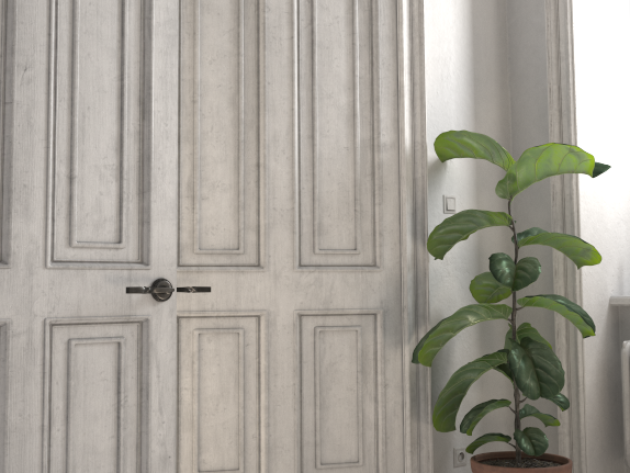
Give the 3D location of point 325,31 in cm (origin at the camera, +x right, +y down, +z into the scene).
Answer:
(4, -86, 403)

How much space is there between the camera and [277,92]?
3.93 meters

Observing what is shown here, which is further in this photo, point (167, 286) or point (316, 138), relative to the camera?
point (316, 138)

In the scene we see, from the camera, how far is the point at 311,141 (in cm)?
398

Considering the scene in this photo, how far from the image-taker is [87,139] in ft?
10.5

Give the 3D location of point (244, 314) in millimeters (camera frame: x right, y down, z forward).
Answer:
(-279, 306, 3851)

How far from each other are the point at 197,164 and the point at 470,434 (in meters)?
1.50

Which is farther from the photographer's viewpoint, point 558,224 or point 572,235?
point 558,224

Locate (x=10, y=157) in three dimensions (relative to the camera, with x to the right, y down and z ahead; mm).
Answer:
(-940, -244, 2993)

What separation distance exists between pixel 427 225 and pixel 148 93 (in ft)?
4.45

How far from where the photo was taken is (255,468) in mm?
3845

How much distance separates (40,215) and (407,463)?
6.04 feet

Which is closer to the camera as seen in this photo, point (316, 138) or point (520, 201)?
point (316, 138)

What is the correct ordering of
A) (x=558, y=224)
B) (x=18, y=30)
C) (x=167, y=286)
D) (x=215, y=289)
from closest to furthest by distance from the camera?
1. (x=18, y=30)
2. (x=167, y=286)
3. (x=215, y=289)
4. (x=558, y=224)

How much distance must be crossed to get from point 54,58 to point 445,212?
184 centimetres

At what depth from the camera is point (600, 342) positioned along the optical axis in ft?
14.0

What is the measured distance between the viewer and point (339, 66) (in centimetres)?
403

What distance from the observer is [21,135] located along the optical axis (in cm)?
302

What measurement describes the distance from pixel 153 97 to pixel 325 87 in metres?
0.92

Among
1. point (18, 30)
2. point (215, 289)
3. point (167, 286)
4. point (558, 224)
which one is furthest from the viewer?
point (558, 224)

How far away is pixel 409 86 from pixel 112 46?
4.52 feet

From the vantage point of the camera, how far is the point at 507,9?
4.55m

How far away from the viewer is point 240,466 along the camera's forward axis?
3820mm
